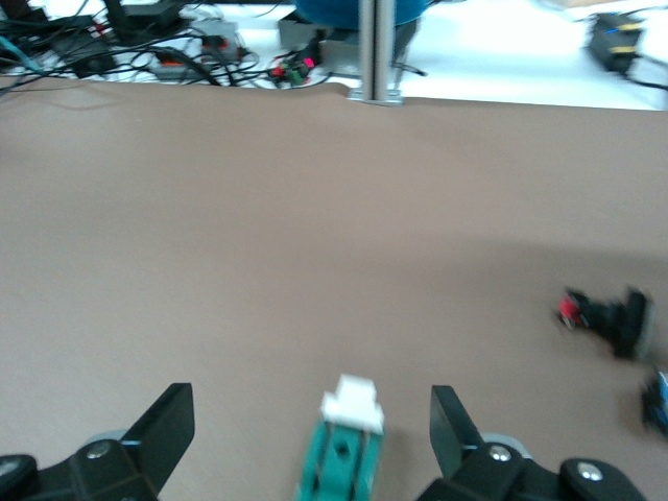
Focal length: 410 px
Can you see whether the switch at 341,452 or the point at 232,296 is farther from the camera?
the point at 232,296
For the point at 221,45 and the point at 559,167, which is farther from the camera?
the point at 221,45
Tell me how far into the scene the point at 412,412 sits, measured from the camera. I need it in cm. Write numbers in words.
thirty centimetres
